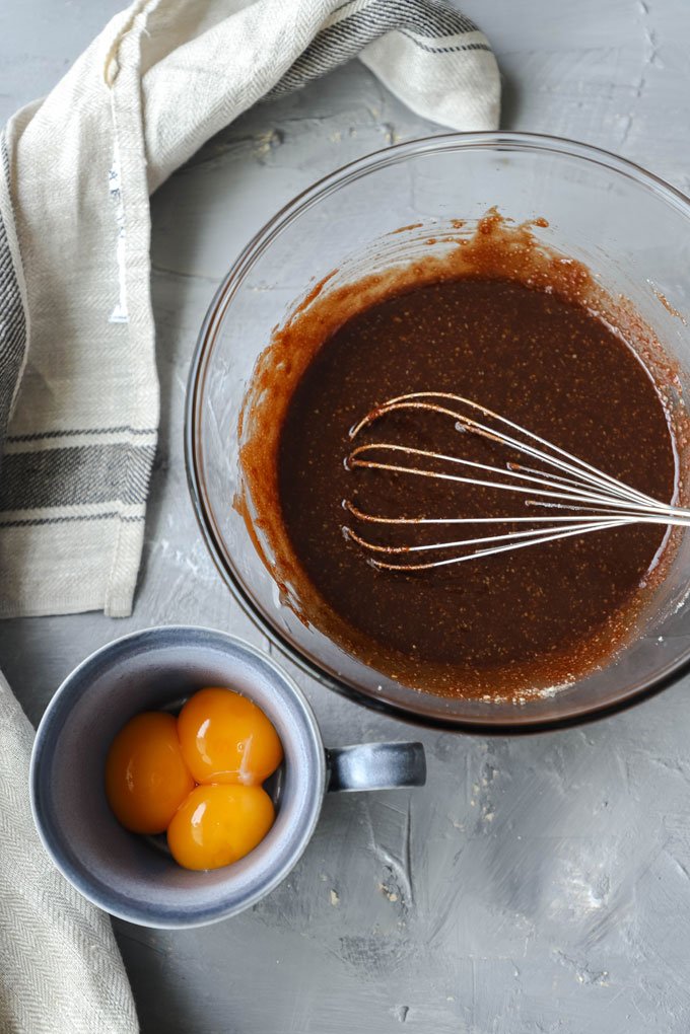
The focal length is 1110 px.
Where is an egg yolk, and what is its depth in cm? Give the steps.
Position in the image: (147, 772)
Edges: (143, 832), (150, 712)
Size in the image = √((150 - 143)² + (832 - 712)²) = 120 px
True size ≈ 4.2 cm
Depth = focal length × true size / size in the image = 1110 × 4.2 / 120 = 38.9 cm
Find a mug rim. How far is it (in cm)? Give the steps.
Position in the image: (99, 885)
Edges: (167, 929), (169, 624)
Size in the image = √((169 - 167)² + (929 - 624)²) = 305 px
True size ≈ 9.7 cm
Depth = focal length × true size / size in the image = 1110 × 9.7 / 305 = 35.3 cm
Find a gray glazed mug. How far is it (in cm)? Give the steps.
Position in the image: (148, 860)
Edges: (33, 791), (421, 747)
Size in the image = √((421 - 33)² + (791 - 747)²) = 390 px
True size ≈ 12.8 cm
Depth = focal length × true size / size in the image = 1110 × 12.8 / 390 = 36.4 cm
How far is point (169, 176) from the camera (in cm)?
42.6
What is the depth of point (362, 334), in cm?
40.3
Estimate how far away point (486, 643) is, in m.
0.385
